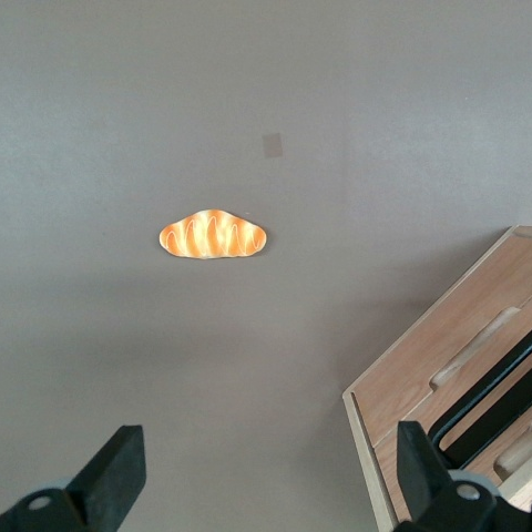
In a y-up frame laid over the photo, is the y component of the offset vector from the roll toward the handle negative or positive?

negative

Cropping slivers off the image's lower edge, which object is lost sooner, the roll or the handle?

the handle

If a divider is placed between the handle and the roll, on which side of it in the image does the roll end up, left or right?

left

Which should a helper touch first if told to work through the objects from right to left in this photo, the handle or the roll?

the handle

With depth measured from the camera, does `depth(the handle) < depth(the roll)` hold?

yes

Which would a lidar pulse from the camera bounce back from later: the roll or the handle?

the roll

